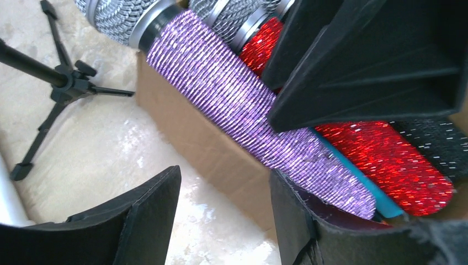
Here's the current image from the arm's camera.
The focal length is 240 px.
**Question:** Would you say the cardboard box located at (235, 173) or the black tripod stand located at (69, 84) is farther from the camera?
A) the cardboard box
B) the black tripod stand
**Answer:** B

